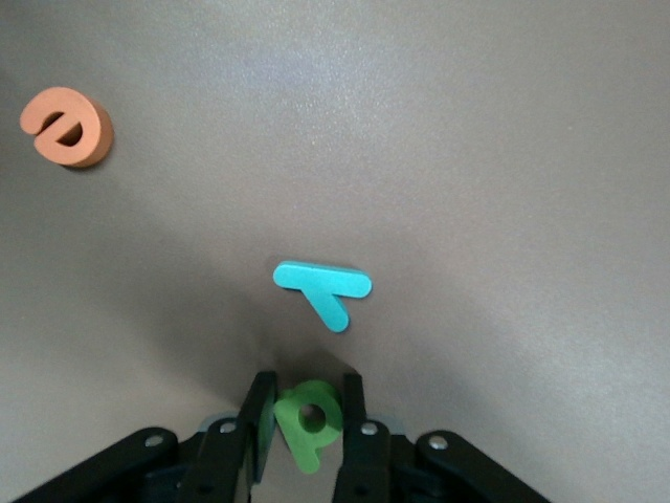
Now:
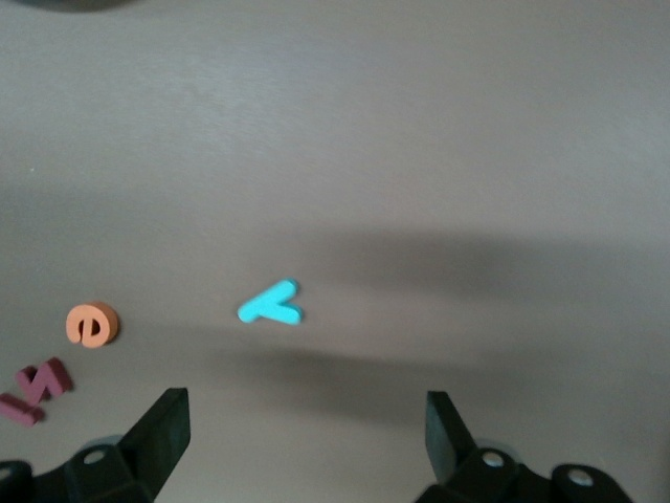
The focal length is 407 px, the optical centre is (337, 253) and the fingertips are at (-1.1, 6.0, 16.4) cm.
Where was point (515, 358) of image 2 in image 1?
out of view
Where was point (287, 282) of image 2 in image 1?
[363, 278]
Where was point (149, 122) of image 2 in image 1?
out of view
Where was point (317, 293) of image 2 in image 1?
[382, 316]
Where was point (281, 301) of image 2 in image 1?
[339, 295]
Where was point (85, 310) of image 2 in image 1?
[77, 103]
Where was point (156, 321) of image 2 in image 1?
[160, 191]
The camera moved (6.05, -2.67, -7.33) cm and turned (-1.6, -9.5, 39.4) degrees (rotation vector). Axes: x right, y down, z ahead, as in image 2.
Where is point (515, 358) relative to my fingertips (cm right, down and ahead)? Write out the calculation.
In image 1: out of view, so can't triangulate
Estimated depth ≈ 22.1 cm
Right of the camera ≈ 9.8 cm
Down from the camera ≈ 5.8 cm
From the fingertips = (right, down, depth) − fingertips = (9.8, 5.8, 22.1) − (-1.1, 6.0, 16.4) = (10.9, -0.2, 5.7) cm
Would closing now pinch that exact spot? no
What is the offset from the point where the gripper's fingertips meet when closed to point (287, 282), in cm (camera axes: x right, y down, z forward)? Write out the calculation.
In image 1: (363, 278)
Lens distortion: small
Corrected for the turn = (363, 278) rotated by (1.6, 9.5, -39.4) degrees = (433, 222)
Disparity in x = 433 − 287 = 146 px
Pixels from centre = 433 − 337 = 96 px
Depth = (focal length × move right − pixels from centre × move ahead) ÷ disparity = (407 × 6.05 − 96 × (-7.33)) ÷ 146 = (2462.35 − (-703.68)) ÷ 146 = 3166.03 ÷ 146 = 21.7 cm
Right of the camera = (x − centre x) × depth ÷ focal length = (287 − 337) × 21.7 ÷ 407 = -2.7 cm
Down from the camera = (y − centre y) × depth ÷ focal length = (282 − 253) × 21.7 ÷ 407 = 1.5 cm
From the fingertips = (right, down, depth) − fingertips = (-2.7, 1.5, 21.7) − (-1.1, 6.0, 16.4) = (-1.6, -4.5, 5.3) cm
Would closing now pinch that exact spot? no
